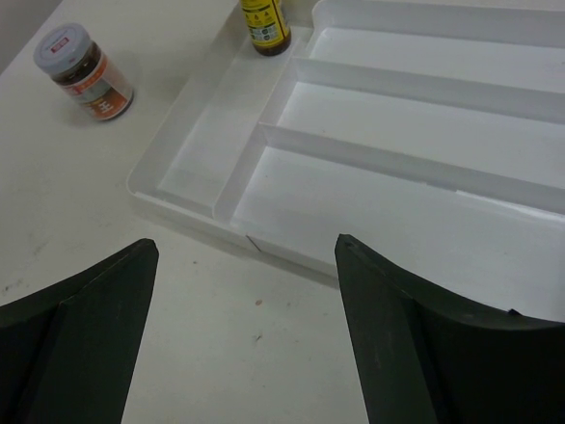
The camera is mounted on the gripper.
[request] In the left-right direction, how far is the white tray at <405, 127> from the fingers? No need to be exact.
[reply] right 14 cm
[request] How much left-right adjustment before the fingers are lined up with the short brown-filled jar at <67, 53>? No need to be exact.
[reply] left 19 cm
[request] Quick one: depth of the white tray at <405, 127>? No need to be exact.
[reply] ~34 cm
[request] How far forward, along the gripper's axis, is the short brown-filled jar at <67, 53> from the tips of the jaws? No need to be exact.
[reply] ~27 cm
